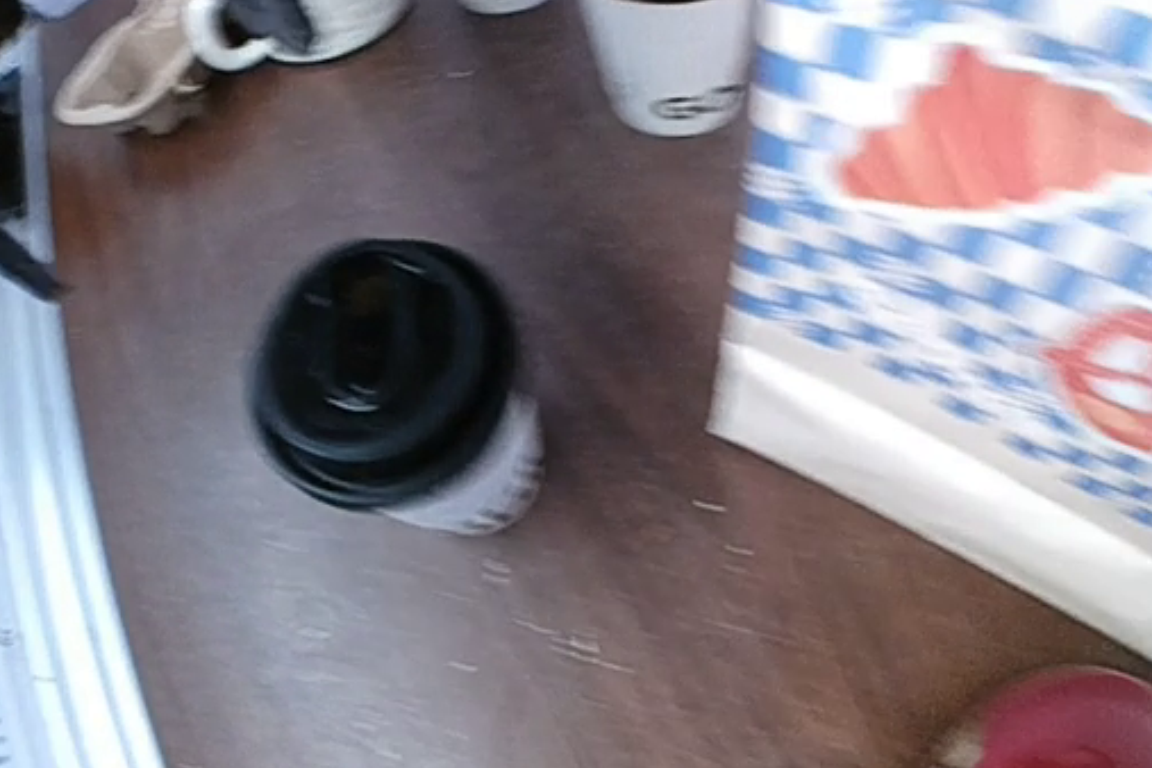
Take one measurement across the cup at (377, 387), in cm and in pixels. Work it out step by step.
True size ≈ 8.1 cm
Edge pixels: (253, 387), (519, 387)
Size in the image = 519 − 253 = 266 px
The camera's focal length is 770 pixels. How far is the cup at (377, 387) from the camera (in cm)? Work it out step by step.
Depth = focal length × true size / size in the image = 770 × 8.1 / 266 = 23.4 cm
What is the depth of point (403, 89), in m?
0.421
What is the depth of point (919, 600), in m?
0.270
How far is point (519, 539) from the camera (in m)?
0.319
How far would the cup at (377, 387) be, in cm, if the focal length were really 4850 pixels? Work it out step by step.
Depth = focal length × true size / size in the image = 4850 × 8.1 / 266 = 147.7 cm
